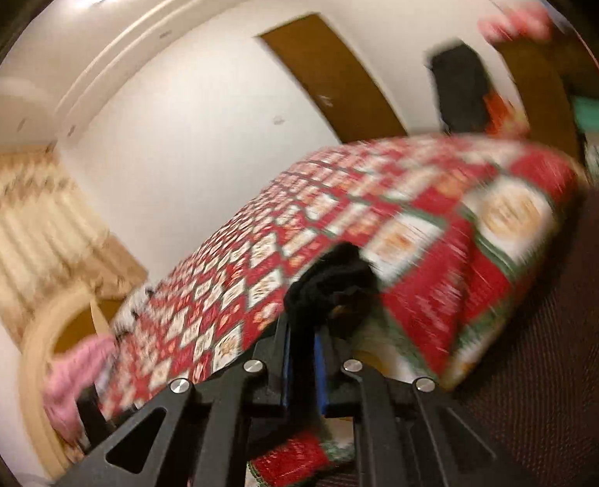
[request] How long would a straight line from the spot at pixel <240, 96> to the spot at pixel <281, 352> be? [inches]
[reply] Roughly 106.8 inches.
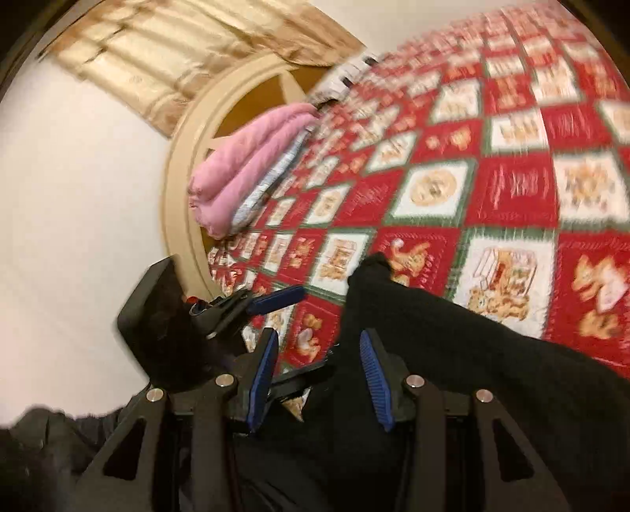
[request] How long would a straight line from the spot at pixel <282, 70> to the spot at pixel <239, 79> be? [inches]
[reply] Roughly 10.7 inches.
